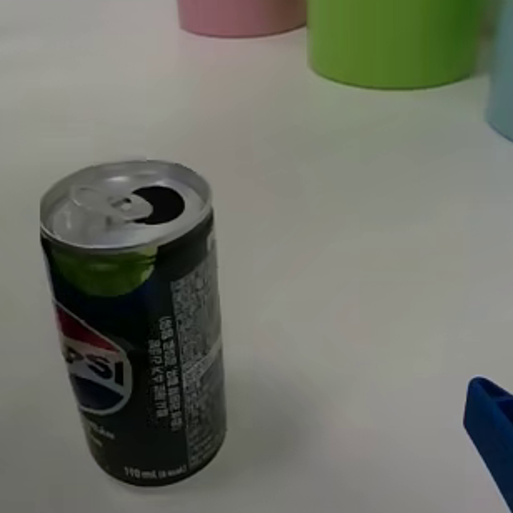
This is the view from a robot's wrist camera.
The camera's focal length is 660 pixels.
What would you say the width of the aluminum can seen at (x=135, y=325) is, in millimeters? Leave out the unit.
50
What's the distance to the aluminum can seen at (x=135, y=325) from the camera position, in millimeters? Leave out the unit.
188
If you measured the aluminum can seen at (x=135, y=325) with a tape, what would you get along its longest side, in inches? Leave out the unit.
4.4
